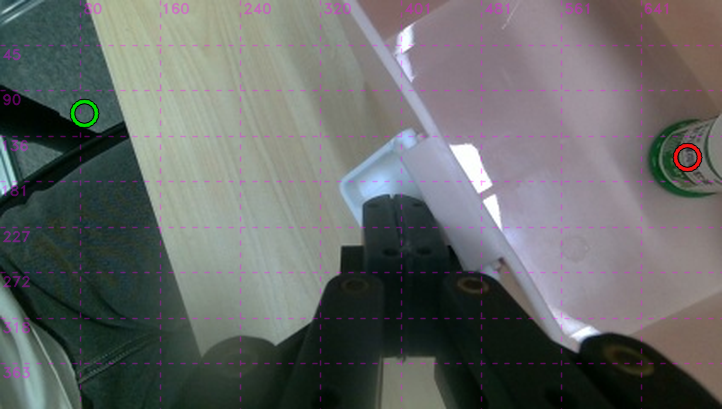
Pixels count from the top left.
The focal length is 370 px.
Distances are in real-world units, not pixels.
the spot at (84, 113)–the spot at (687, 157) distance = 122 cm.
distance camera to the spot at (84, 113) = 98 cm.
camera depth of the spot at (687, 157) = 17 cm.
